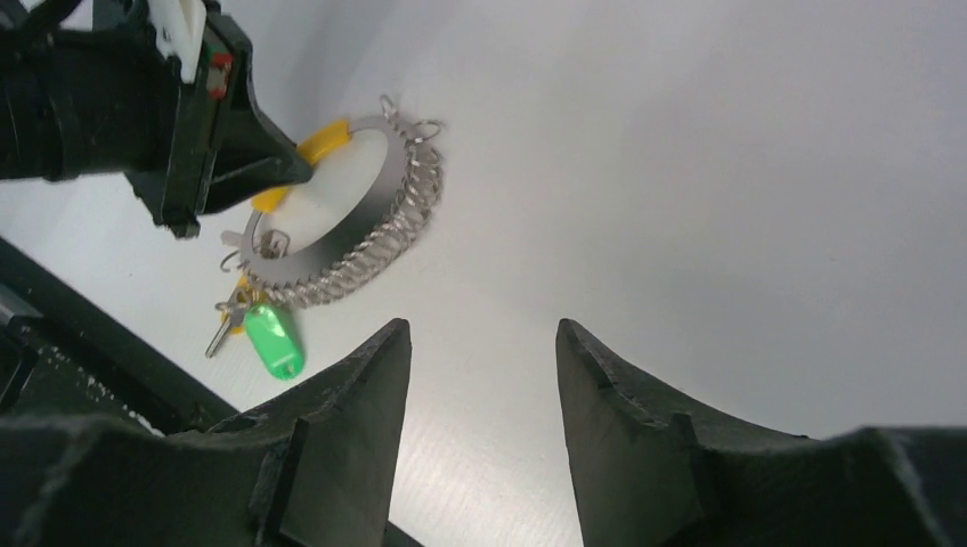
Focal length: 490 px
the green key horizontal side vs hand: left
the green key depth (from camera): 29.5 cm
